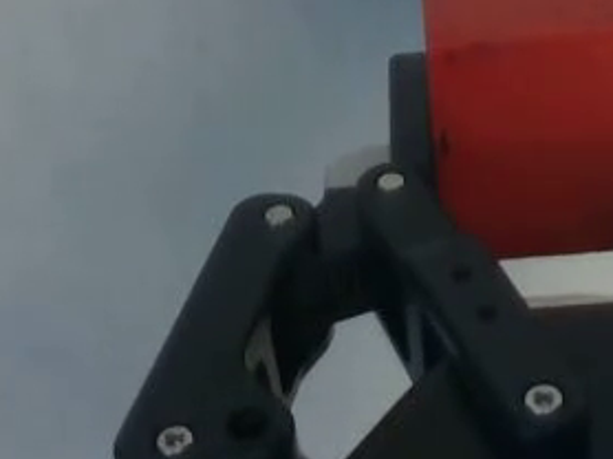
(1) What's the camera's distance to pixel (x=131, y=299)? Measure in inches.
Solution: 16.1 in
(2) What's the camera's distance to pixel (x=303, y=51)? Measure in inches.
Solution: 13.9 in
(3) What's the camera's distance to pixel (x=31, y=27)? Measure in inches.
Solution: 13.9 in
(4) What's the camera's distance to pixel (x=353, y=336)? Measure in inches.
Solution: 16.3 in
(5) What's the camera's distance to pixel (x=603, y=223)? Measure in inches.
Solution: 8.2 in
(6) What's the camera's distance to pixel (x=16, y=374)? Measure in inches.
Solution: 17.0 in
